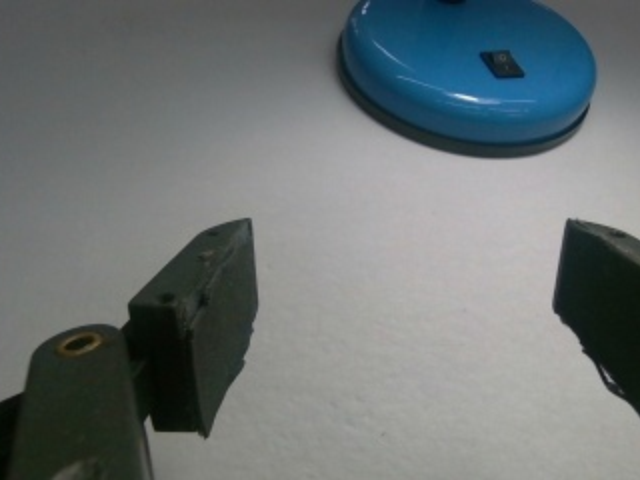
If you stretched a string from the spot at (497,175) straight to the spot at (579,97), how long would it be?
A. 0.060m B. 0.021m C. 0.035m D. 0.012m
A
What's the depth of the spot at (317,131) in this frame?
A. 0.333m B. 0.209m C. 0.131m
B
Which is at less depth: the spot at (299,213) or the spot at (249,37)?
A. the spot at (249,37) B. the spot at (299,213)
B
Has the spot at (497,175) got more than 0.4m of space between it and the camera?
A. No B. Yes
A
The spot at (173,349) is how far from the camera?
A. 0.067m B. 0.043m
A
